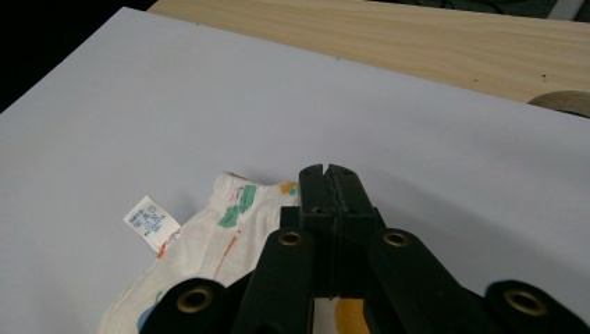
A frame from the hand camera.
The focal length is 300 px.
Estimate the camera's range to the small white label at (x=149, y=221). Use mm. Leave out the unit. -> 174
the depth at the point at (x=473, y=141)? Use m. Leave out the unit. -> 0.164
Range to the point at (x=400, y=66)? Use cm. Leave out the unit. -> 24.1
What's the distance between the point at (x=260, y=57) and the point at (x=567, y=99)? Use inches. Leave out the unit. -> 8.8
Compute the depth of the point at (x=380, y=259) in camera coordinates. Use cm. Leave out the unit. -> 6.7
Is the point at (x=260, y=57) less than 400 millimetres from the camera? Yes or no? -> Yes
